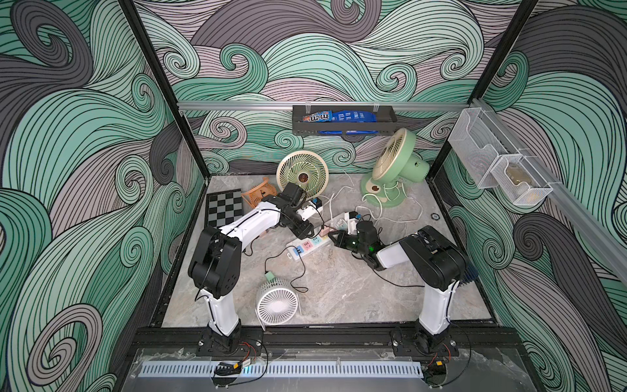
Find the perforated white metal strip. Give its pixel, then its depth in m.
(413, 368), 0.710 m
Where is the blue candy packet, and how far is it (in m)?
(338, 116), 0.942 m
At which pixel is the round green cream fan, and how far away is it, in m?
(309, 171), 1.034 m
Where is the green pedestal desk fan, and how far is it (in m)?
(398, 162), 0.878 m
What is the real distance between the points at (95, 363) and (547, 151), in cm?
136.1
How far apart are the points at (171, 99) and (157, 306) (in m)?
0.784
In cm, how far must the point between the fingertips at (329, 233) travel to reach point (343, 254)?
10.0
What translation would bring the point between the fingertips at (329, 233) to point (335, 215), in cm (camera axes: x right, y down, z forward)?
3.6, -6.8, 7.1
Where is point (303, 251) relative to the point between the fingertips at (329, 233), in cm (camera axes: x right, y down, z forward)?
-10.2, 6.2, -4.1
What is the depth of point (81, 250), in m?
0.584
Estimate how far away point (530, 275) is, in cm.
72.6
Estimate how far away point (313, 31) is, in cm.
78.4
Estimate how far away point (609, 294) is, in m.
0.536
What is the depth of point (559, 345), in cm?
64.2
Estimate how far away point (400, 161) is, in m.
0.871
